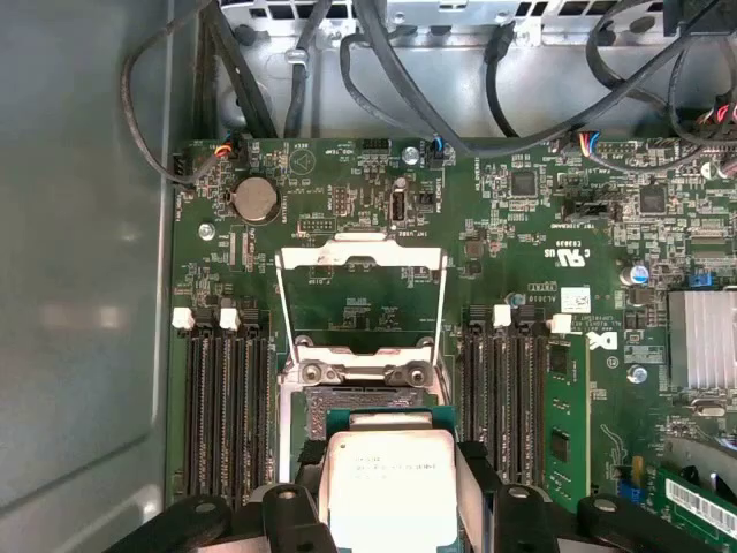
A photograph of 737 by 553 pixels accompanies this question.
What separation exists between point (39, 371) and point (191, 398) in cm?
7.7

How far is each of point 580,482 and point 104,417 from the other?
0.583ft

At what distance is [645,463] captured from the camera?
7.32 inches

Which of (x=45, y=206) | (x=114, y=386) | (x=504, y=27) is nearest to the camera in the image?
(x=45, y=206)

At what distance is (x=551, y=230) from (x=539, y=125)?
0.057 m

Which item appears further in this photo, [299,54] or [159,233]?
[299,54]

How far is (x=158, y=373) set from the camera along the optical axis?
0.202 meters

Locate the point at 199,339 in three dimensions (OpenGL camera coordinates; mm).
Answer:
(-74, -26, -203)

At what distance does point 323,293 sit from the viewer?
0.209 m

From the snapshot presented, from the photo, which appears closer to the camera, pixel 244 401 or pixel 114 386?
pixel 114 386

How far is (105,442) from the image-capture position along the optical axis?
0.166 m

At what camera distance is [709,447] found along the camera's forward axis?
154 millimetres

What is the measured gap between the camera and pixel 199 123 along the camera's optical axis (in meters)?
0.229

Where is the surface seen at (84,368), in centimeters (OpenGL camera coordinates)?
(-9.6, -3.0, -15.5)

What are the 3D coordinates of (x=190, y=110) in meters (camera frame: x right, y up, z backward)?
(-0.087, 0.086, -0.226)

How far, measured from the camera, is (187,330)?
0.645 feet

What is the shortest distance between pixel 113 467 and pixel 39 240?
0.295 ft

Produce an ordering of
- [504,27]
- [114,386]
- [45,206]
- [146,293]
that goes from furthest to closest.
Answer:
[504,27] > [146,293] > [114,386] > [45,206]

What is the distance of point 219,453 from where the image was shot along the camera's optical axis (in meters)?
0.204

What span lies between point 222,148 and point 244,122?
0.147ft

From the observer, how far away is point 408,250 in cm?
20.3

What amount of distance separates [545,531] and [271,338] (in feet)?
0.472

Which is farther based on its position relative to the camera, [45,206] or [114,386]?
[114,386]
